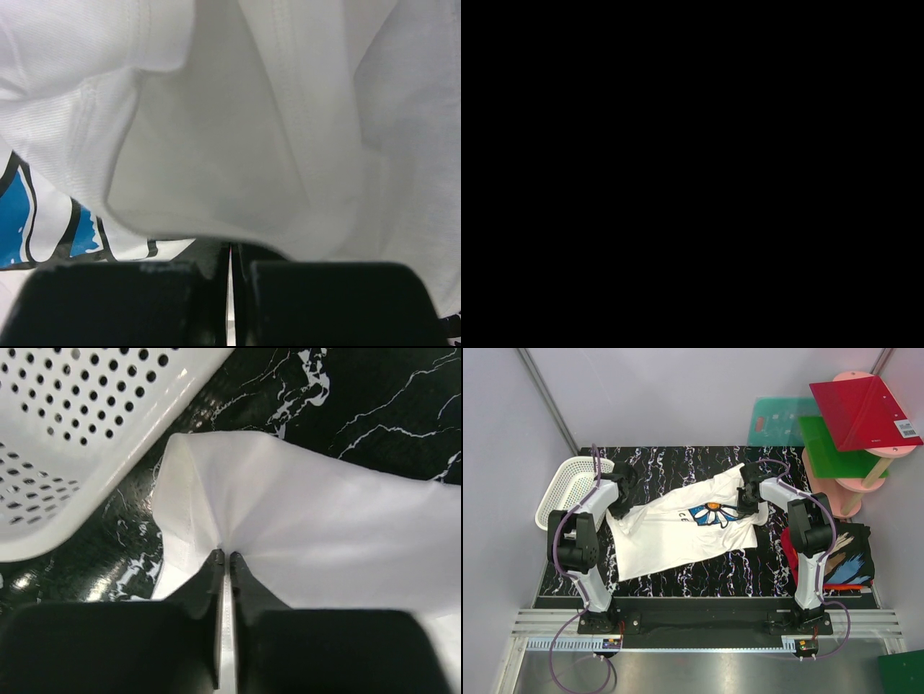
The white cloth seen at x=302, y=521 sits 6.1 cm from the gripper's fingertips.
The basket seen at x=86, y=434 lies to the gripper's left.
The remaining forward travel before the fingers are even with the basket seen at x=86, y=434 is 8.6 cm.
